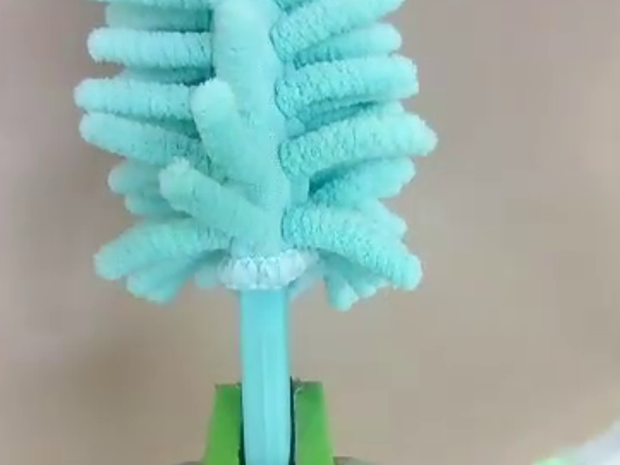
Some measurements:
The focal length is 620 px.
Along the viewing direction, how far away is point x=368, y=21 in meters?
0.113
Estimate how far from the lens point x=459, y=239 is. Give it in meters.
0.309
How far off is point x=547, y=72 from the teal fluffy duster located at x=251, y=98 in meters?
0.265
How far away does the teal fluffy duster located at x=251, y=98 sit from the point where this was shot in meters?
0.105
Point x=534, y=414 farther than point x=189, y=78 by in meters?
0.228
